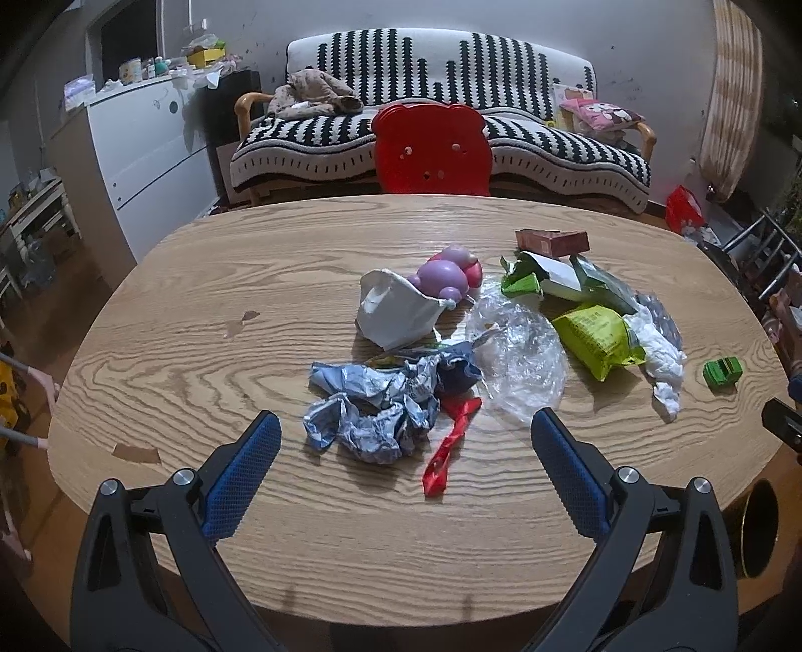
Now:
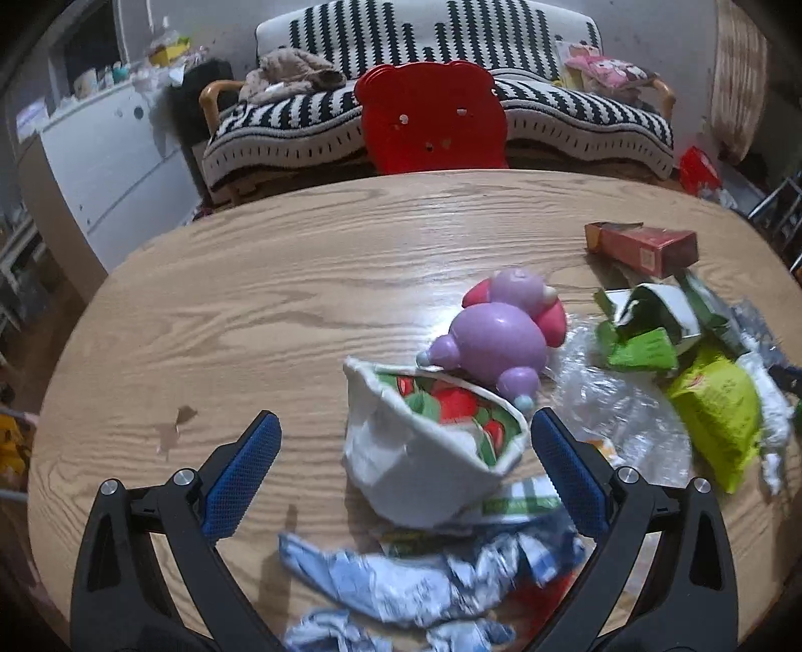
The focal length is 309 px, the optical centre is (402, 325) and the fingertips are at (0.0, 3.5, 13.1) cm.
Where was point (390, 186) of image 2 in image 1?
[391, 201]
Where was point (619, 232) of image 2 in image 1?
[532, 233]
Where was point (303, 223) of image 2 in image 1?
[331, 218]
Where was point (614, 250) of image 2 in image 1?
[528, 243]
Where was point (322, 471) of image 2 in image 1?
[341, 338]
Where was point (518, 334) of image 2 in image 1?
[451, 274]
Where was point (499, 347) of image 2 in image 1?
[441, 279]
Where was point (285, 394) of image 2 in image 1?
[321, 303]
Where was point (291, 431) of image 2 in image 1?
[324, 320]
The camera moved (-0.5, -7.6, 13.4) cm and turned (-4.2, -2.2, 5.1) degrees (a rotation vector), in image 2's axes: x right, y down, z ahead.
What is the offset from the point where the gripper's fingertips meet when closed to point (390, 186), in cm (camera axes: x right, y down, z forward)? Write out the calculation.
Same point in image 1: (391, 201)
Lens distortion: small
Corrected for the turn = (391, 201) rotated by (4.2, 2.2, -5.1) degrees = (390, 175)
Parallax in y = 175 - 186 = -11 px
Pixels from centre = 175 - 325 = -150 px
Depth = (focal length · move down - pixels from centre · move ahead) / parallax = (309 · (-7.6) - (-150) · 13.4) / (-11) = (-2348.4 - (-2010)) / (-11) = -338.4 / (-11) = 30.8 cm
Right of the camera ≈ -1.3 cm
Down from the camera ≈ -14.9 cm
Offset = (right, down, depth) - fingertips = (-1.3, -14.9, 30.8) - (0.0, 3.5, 13.1) = (-1.3, -18.4, 17.7) cm
Between the fingers? no
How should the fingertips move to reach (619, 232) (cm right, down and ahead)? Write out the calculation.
Same point in image 1: (532, 233)
Lens distortion: too large to triangulate
Depth by eye ≈ 17.5 cm
Right of the camera ≈ 15.6 cm
Down from the camera ≈ -6.7 cm
Offset = (right, down, depth) - fingertips = (15.6, -6.7, 17.5) - (0.0, 3.5, 13.1) = (15.6, -10.2, 4.4) cm
Between the fingers? no
